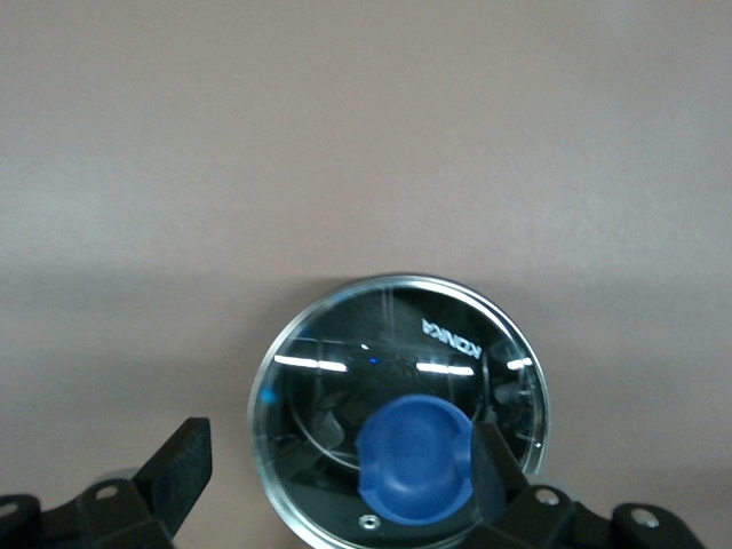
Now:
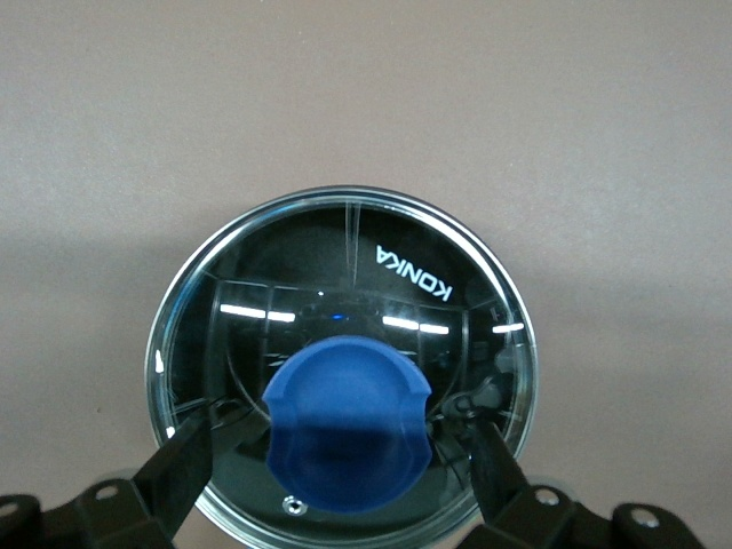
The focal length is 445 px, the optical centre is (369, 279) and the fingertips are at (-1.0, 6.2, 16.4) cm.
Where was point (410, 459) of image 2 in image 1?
[461, 480]
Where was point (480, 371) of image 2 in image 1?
[500, 400]
